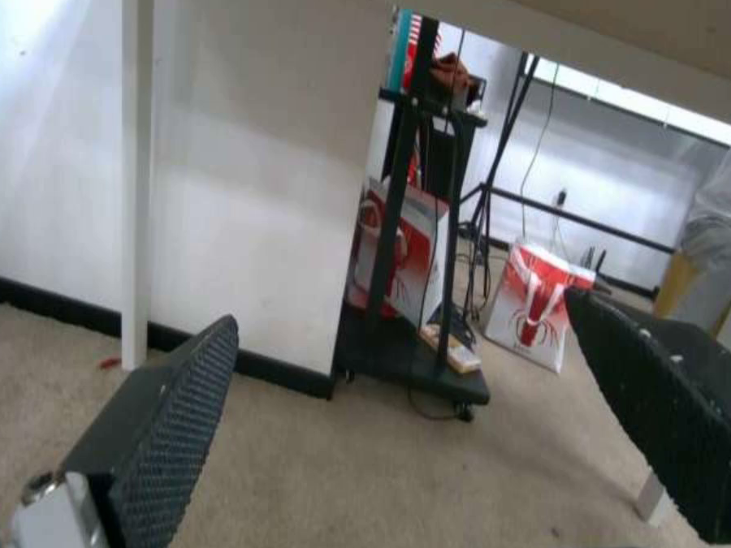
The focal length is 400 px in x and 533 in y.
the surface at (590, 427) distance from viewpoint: 120.0 cm
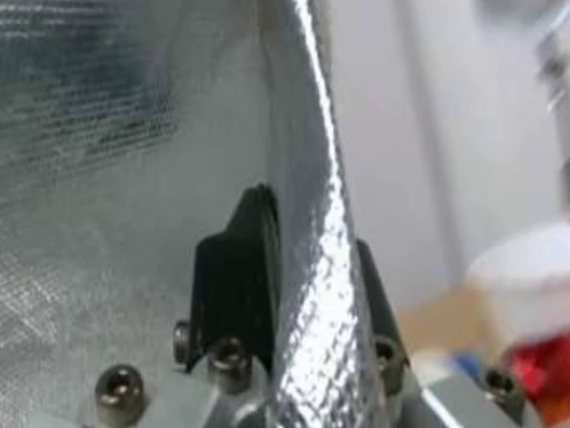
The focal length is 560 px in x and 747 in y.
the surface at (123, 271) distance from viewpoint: 17.9 cm
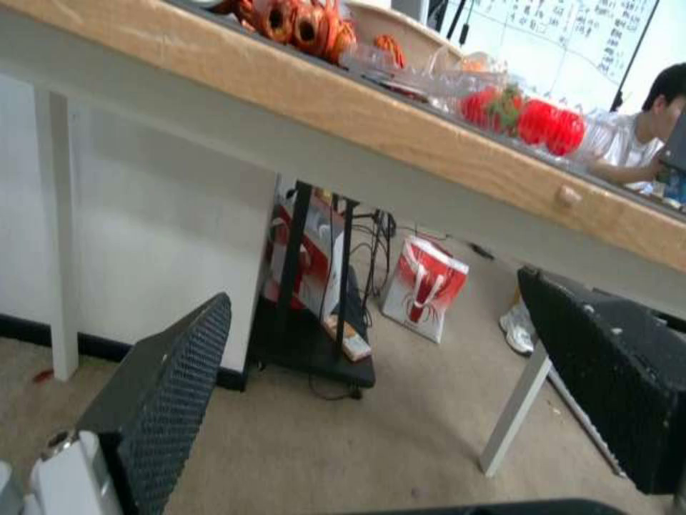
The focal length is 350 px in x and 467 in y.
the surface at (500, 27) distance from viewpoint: 241.4 cm
